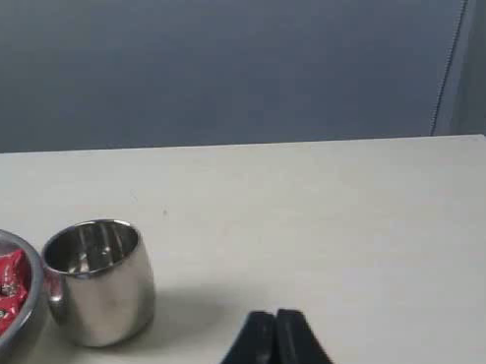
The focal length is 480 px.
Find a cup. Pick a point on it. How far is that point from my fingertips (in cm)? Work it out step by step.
Where the fingertips would meet: at (275, 344), depth ≈ 12.0 cm
Cup: at (98, 280), depth ≈ 32.4 cm
Forward = object depth - fingertip depth = 32.4 - 12.0 = 20.4 cm
Right of the fingertips ≈ -11.9 cm
Down from the fingertips ≈ 1.2 cm
Distance = sqrt(forward^2 + right^2 + down^2) = sqrt(20.4^2 + (-11.9)^2 + 1.2^2) = 23.6 cm
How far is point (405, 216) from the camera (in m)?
0.521
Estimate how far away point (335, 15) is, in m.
0.857
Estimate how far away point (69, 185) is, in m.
0.584
